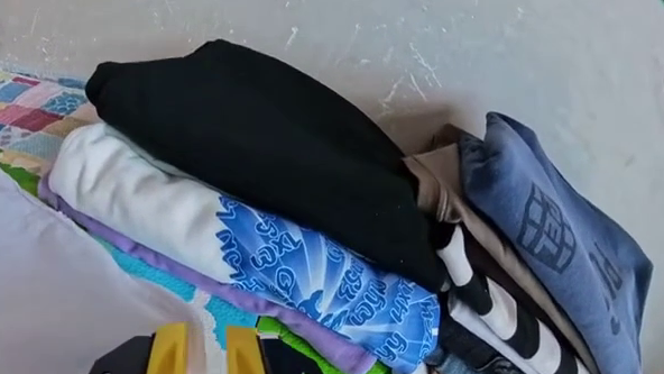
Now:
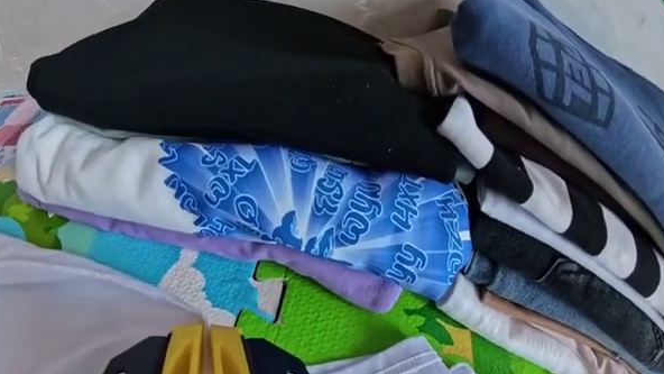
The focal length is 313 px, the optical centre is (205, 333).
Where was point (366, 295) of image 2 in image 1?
[347, 362]
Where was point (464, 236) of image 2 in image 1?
[434, 332]
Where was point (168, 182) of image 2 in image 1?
[220, 235]
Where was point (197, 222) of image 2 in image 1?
[233, 276]
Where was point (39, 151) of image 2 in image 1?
[88, 157]
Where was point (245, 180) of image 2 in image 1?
[290, 255]
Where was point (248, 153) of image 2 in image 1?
[295, 232]
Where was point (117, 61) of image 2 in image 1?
[192, 100]
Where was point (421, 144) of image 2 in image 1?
[423, 260]
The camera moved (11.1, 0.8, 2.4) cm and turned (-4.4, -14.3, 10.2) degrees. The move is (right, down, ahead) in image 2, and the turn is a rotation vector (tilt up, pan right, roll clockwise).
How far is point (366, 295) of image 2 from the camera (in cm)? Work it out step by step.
Match in image 1: (347, 362)
Lens distortion: too large to triangulate
Depth ≈ 31.8 cm
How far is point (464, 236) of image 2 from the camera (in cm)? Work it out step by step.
Match in image 1: (434, 332)
Lens distortion: too large to triangulate
Depth ≈ 22.1 cm
